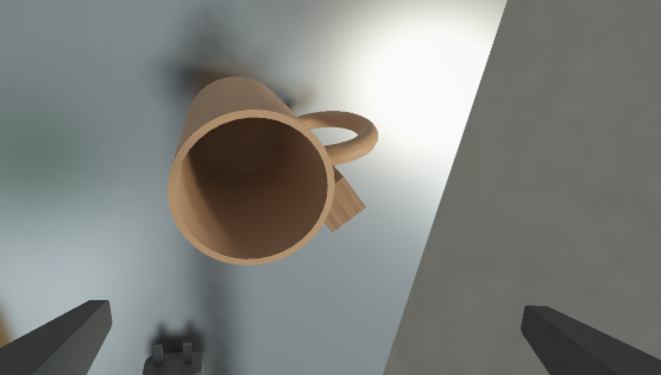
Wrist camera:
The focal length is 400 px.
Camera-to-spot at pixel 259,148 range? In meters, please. The spot at pixel 259,148 has a depth from the camera of 0.267 meters.
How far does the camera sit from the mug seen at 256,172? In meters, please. The mug seen at 256,172 appears at a camera distance of 0.269 meters.
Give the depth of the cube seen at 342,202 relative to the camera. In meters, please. In camera coordinates, the cube seen at 342,202 has a depth of 0.272 meters.
